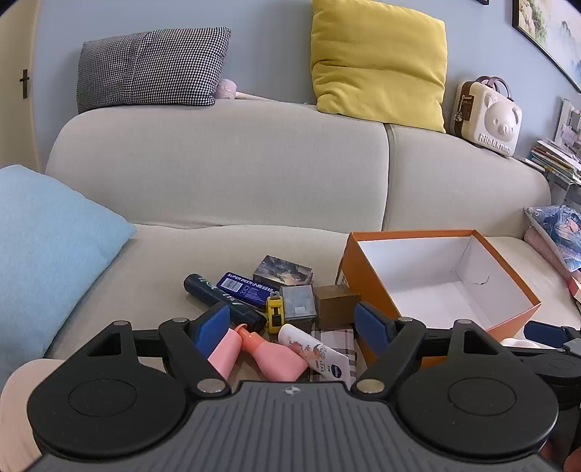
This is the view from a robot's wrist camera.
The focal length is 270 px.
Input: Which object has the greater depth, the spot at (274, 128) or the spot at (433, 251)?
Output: I'd go with the spot at (274, 128).
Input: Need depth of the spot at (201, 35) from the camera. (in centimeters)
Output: Close to 46.1 centimetres.
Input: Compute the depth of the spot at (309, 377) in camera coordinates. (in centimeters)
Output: Estimated at 29.5 centimetres.
